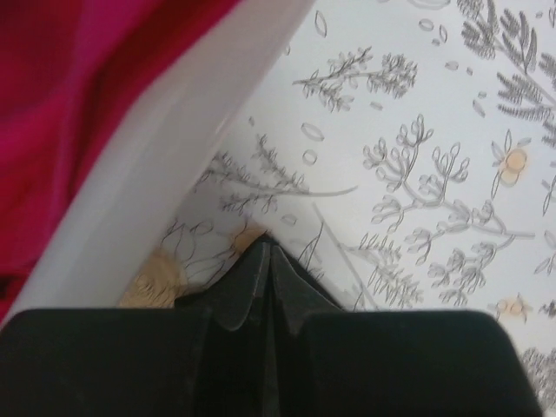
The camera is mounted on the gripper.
Q1. Could you figure out which of the spot at pixel (539, 246) and the spot at pixel (120, 81) is farther away?
A1. the spot at pixel (539, 246)

Q2. the camera and the spot at pixel (358, 94) less than 3 inches apart? Answer yes or no.
A2. no

Q3. Looking at this photo, what's the depth of the spot at pixel (39, 228)?
A3. around 5.7 inches

Q4. which is deeper the spot at pixel (131, 126) or the spot at pixel (551, 205)
A4. the spot at pixel (551, 205)

Q5. What's the depth to the spot at pixel (437, 48)?
A5. around 5.9 inches

Q6. Estimate, in the real 3D scene, the distance from the spot at pixel (131, 126) to the spot at pixel (358, 94).
A6. around 3.9 inches

